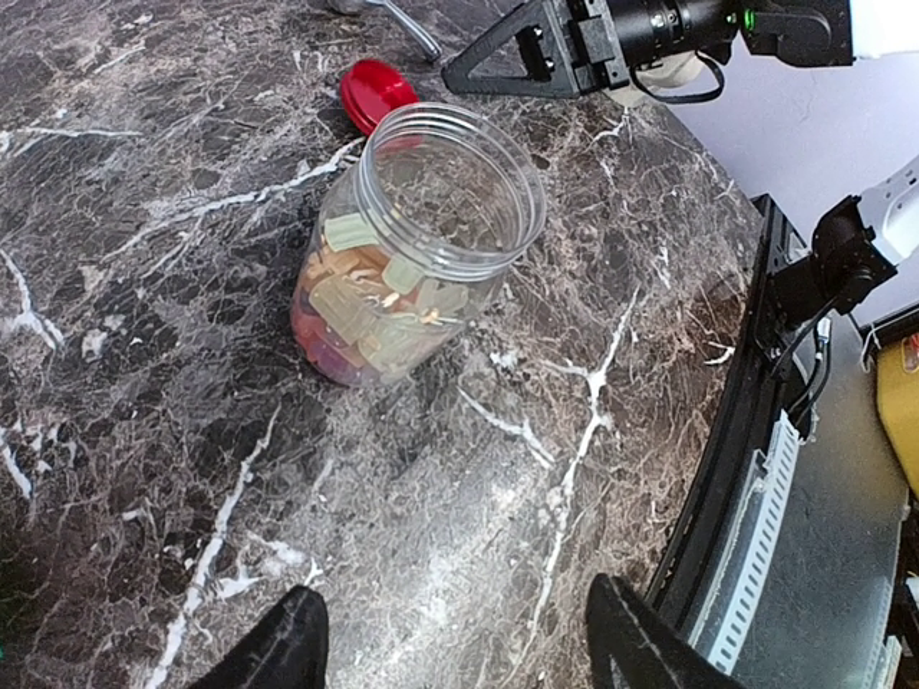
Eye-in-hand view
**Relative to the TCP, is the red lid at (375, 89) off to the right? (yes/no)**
No

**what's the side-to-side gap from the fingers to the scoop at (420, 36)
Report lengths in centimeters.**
Something like 2.7 centimeters left.

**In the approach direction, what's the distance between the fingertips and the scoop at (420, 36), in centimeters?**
The scoop at (420, 36): 35.0 centimeters.

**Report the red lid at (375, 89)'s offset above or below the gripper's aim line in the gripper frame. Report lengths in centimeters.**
You'd move 12.3 centimeters up.

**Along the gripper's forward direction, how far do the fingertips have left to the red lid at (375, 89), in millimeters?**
278 millimeters more.

